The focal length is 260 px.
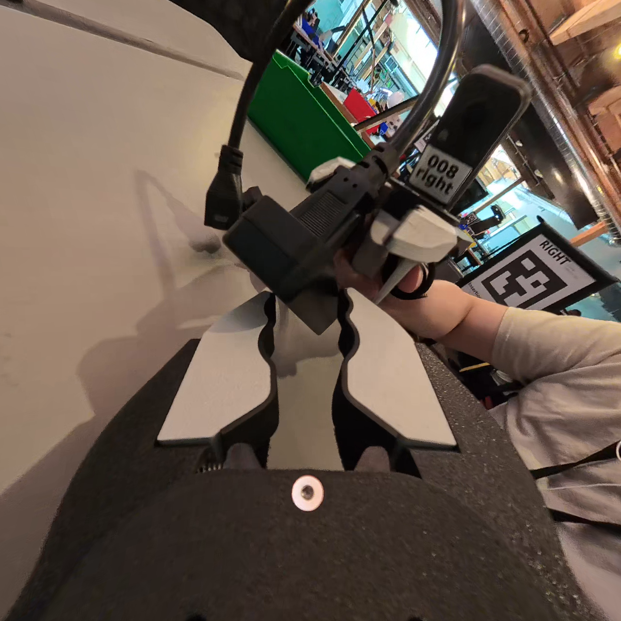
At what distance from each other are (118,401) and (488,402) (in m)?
2.415

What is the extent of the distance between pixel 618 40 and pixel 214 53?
5623mm

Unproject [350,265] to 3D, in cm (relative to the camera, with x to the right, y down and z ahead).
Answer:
(3.0, -3.4, 19.8)

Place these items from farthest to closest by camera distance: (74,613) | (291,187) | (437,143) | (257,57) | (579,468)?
1. (291,187)
2. (579,468)
3. (437,143)
4. (257,57)
5. (74,613)

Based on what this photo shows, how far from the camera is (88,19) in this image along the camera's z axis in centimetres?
28.6

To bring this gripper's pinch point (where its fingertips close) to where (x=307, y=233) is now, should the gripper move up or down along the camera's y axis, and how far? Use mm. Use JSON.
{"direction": "up", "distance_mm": 18}

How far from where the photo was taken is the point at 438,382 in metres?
0.078

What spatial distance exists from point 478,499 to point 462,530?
11 millimetres

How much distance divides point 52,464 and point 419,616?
139 millimetres

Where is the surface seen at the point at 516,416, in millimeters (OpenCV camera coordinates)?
(308, 159, 390)

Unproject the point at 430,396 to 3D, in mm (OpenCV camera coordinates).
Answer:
(34, 24, 73)

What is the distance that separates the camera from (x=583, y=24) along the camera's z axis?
3.207 meters

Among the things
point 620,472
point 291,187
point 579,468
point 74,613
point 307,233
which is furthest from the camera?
point 291,187

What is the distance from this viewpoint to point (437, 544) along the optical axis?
1.71 inches

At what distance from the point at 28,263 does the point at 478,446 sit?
0.678 ft

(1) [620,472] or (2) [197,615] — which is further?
(1) [620,472]

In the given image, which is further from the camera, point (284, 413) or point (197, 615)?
point (284, 413)

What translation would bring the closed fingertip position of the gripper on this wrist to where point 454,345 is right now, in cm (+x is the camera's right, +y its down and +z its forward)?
(25.5, 7.0, 31.6)

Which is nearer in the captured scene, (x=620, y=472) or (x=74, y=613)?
(x=74, y=613)

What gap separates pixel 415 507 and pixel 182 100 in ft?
1.510

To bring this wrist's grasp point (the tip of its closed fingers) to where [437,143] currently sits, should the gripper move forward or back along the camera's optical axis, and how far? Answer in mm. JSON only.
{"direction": "forward", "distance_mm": 54}

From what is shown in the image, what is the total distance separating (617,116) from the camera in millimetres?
3861

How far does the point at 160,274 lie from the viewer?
0.183m

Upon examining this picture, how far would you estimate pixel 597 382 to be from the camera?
330 millimetres

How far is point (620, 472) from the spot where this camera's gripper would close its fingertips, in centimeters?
39.7

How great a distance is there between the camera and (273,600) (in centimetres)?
3.8

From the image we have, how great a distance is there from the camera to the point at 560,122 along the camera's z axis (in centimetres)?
412.9
